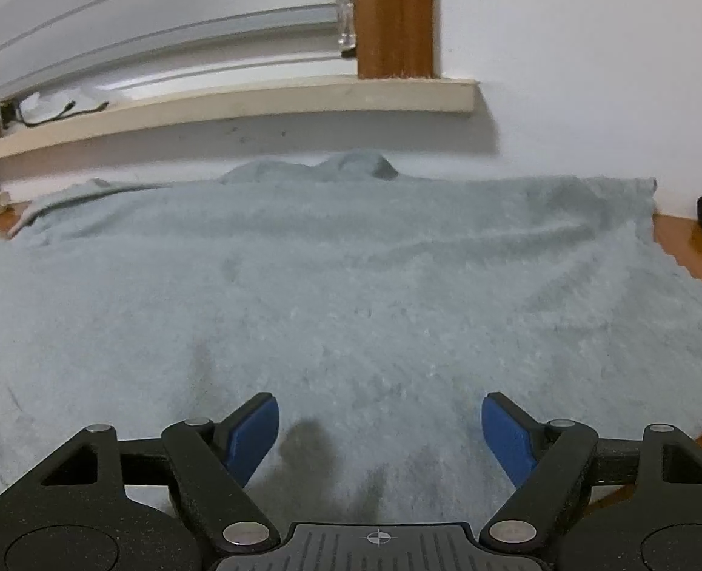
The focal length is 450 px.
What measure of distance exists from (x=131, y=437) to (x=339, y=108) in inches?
12.92

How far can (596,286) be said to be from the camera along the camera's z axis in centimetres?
24.3

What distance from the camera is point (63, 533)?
0.159 feet

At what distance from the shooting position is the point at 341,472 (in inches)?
5.77

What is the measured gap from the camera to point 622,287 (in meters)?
0.240

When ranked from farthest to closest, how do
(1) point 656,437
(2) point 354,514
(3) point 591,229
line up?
(3) point 591,229
(2) point 354,514
(1) point 656,437

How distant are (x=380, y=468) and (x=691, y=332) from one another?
0.182 meters

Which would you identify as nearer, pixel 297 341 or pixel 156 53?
pixel 297 341

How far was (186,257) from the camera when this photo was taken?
0.316m

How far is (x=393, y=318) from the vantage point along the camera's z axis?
0.231 m

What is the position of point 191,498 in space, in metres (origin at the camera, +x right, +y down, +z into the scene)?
(-0.026, 0.033, 0.063)

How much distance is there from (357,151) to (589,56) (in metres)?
0.243

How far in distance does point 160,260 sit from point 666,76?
47.4cm

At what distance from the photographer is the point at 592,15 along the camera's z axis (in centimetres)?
31.8

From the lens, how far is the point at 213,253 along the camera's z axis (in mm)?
319

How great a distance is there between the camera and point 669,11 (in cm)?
29.0

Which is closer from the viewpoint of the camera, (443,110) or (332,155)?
(443,110)

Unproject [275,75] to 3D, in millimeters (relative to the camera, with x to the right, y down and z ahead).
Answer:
(-95, -255, 507)

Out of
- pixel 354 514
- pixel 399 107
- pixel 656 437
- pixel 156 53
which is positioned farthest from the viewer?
pixel 156 53

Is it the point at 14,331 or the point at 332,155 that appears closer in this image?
the point at 14,331

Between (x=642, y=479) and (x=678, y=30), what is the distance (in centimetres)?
44.5

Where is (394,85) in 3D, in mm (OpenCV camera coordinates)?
(36, -174, 368)

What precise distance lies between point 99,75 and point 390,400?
2.148 feet
